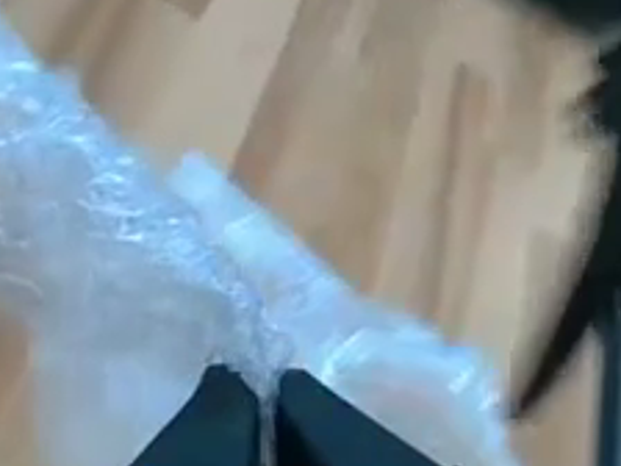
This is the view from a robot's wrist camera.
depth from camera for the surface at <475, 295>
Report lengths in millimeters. approx. 482 mm
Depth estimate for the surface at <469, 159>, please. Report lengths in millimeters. approx. 536 mm
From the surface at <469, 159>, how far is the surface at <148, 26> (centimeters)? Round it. approx. 20 cm
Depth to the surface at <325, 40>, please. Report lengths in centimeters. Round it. approx. 52 cm
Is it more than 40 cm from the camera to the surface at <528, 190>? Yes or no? yes
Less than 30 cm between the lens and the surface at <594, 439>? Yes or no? no
